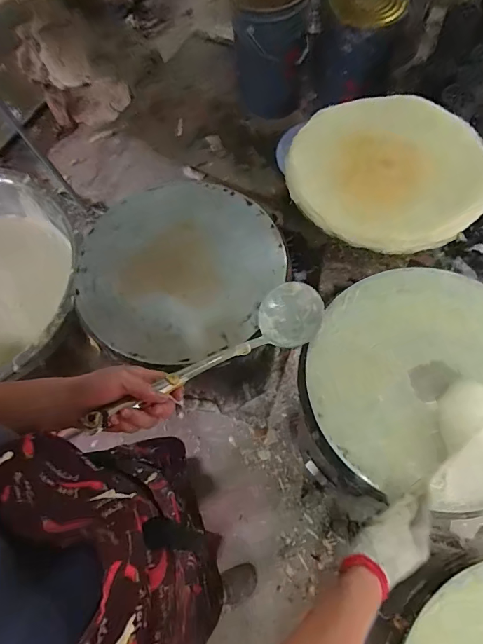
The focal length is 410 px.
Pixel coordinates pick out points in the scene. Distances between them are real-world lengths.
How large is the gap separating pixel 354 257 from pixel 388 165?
0.251 metres

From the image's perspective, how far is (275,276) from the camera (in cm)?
74.9

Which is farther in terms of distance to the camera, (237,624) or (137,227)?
(237,624)

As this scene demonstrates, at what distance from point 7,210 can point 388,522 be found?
1089 millimetres

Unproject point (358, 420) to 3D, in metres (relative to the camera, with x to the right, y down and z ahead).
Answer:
(0.184, 0.155, 0.630)

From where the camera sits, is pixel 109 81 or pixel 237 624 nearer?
pixel 237 624

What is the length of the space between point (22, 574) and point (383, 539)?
37.5cm

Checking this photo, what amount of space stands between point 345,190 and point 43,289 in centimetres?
82.3

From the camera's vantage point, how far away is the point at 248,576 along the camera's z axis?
1.249 m

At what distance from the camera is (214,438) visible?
142.9cm

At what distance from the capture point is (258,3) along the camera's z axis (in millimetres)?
1509

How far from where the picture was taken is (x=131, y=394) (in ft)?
1.451

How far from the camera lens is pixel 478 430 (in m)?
0.575

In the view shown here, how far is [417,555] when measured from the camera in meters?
0.462

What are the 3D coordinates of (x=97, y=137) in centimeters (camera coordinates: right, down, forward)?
(-72.9, -93.2, 212.0)

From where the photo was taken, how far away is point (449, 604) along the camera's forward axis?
519mm

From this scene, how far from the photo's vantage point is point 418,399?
62.5cm

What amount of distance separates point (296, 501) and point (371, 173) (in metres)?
1.030

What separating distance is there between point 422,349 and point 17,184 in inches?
38.51

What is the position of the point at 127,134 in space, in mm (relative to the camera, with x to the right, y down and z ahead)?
(-559, -918, 2052)

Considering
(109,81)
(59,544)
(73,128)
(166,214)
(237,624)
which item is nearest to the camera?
(59,544)

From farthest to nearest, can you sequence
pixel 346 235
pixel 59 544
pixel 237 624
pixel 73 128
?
pixel 73 128, pixel 237 624, pixel 346 235, pixel 59 544

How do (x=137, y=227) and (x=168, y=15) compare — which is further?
(x=168, y=15)
